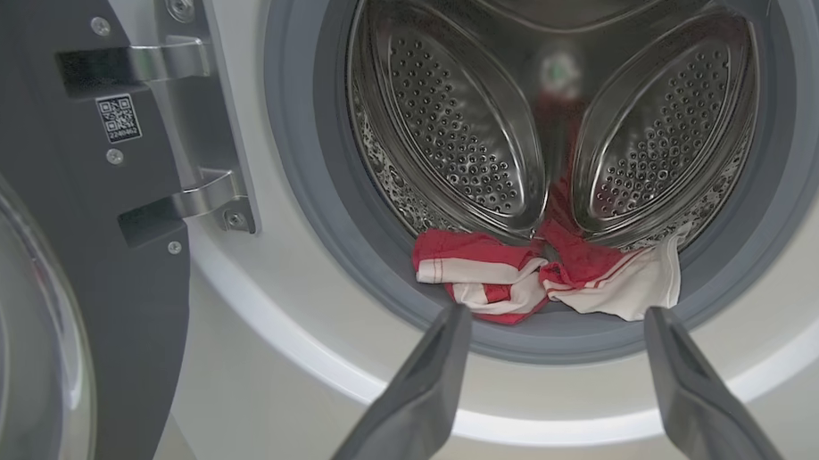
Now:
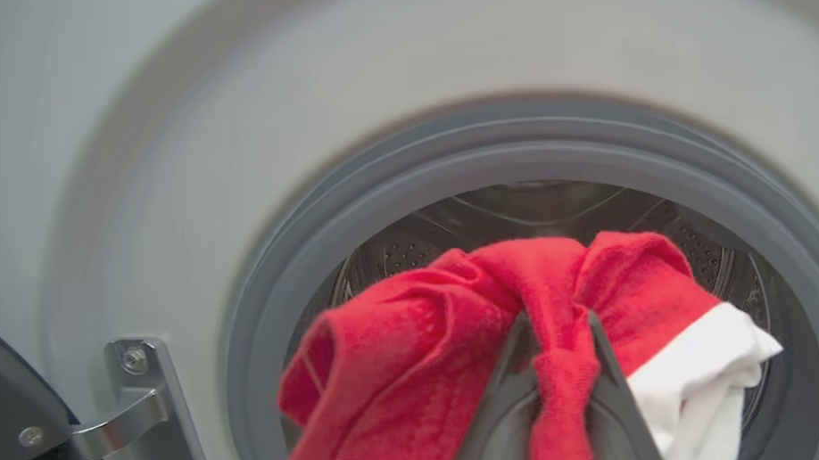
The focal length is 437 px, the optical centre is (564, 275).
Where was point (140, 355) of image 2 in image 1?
[188, 1]
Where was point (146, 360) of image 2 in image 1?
[193, 8]
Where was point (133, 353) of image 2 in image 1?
out of view
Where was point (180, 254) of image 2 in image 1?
out of view
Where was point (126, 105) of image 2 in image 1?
out of view
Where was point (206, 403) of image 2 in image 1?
[245, 65]
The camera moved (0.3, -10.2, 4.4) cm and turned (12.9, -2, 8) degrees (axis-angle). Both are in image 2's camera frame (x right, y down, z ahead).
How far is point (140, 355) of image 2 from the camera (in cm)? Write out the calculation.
Same point in image 1: (188, 1)
Lens distortion: too large to triangulate
Depth by eye ≈ 20.3 cm
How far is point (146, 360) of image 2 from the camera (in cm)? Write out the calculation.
Same point in image 1: (193, 8)
Lens distortion: too large to triangulate
Depth by eye ≈ 20.4 cm
